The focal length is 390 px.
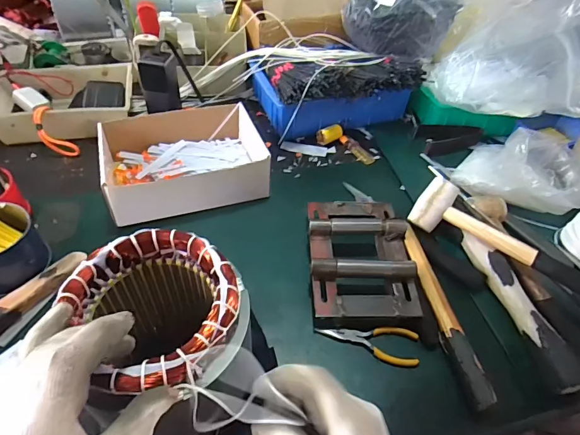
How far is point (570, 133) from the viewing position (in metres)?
0.795

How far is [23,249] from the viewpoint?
1.609 feet

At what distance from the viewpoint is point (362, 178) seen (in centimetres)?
70.5

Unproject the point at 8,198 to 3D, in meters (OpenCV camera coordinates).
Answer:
(-0.387, -0.026, 0.534)

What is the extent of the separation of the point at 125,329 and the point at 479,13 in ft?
2.998

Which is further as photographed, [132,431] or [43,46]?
[43,46]

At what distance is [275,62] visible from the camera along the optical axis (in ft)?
2.527

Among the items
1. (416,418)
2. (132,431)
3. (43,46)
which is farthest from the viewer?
(43,46)

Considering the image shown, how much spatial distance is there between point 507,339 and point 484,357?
0.036m

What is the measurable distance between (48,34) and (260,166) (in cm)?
76.6

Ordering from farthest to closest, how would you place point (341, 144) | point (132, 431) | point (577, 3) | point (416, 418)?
point (341, 144)
point (577, 3)
point (416, 418)
point (132, 431)

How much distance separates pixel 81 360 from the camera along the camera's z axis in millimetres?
224

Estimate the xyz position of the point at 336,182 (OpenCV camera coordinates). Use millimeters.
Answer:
(83, -62, 687)

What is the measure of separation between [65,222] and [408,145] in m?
0.620

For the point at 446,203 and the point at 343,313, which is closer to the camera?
the point at 343,313

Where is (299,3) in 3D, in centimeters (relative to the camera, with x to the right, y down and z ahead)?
(2.3, -49.7, 90.3)

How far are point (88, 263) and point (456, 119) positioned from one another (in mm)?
721

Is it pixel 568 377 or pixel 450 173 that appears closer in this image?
pixel 568 377

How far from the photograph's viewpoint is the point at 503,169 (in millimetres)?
654

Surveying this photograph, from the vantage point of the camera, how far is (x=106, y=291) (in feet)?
1.123

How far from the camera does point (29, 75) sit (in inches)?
29.85

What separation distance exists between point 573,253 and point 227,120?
610mm

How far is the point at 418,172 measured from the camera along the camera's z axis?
2.336 feet
